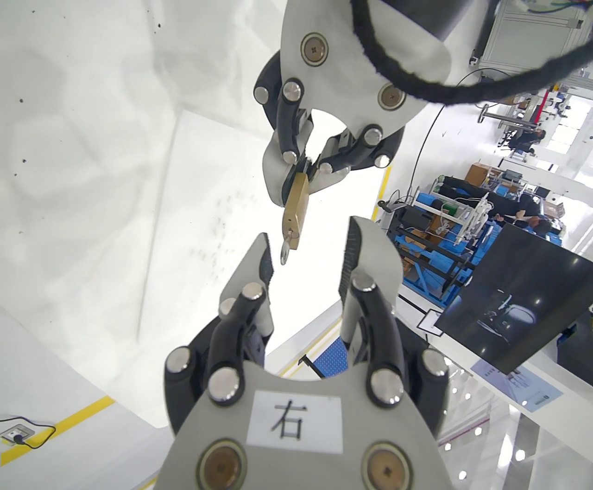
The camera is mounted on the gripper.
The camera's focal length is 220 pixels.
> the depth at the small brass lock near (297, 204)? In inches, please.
Approximately 5.1 in.
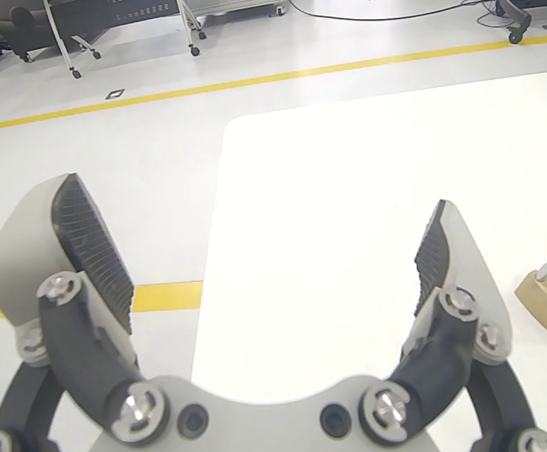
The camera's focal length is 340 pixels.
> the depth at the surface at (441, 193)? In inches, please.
Approximately 14.4 in.
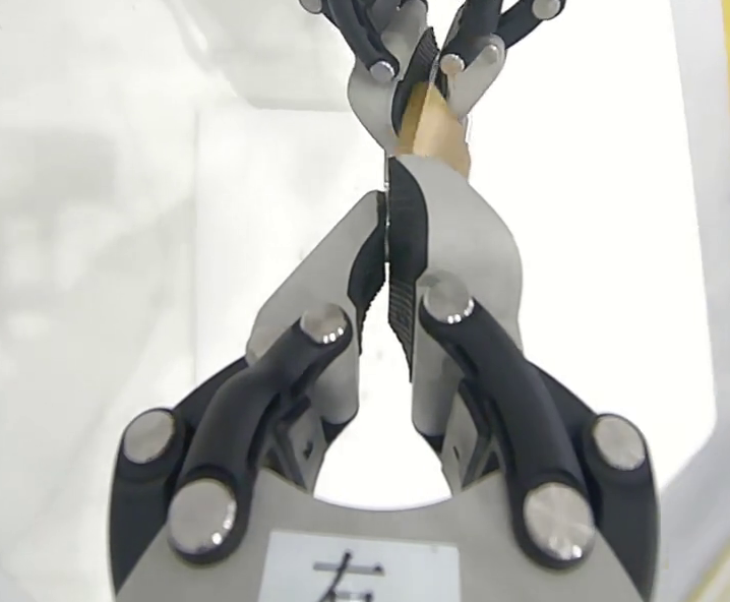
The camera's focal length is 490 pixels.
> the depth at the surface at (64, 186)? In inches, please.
Approximately 8.8 in.
